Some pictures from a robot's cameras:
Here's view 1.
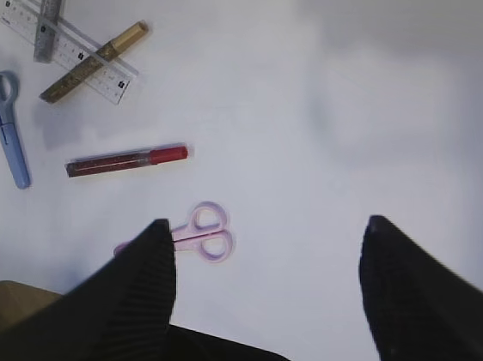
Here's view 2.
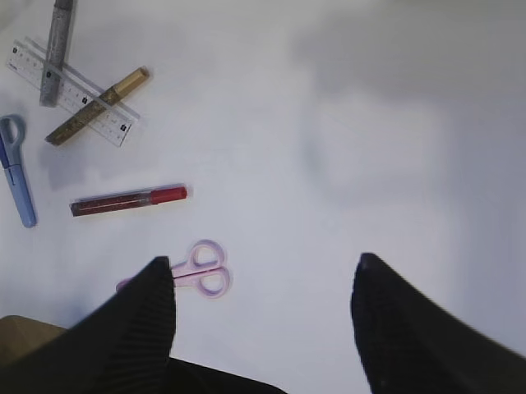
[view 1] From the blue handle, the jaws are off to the right as seen in the photo.
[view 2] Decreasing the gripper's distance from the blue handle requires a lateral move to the left.
